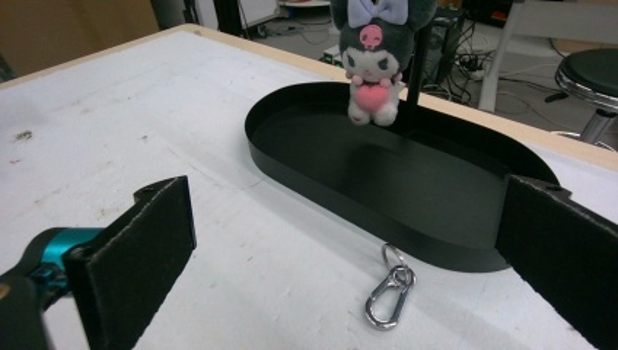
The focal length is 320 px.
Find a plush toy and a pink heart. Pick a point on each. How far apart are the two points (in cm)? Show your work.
Plush toy: pixel (378, 25), depth ≈ 25.2 cm
Pink heart: pixel (372, 94), depth ≈ 28.7 cm
Offset in the image plane ≈ 4.6 cm
Depth offset = 28.7 - 25.2 = 3.5 cm
Straight-line distance = √(offset in the image plane² + depth offset²) = √(4.6² + 3.5²) = 5.8 cm
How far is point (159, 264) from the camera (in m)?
0.07
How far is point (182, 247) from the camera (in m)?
0.08
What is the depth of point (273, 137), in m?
0.35
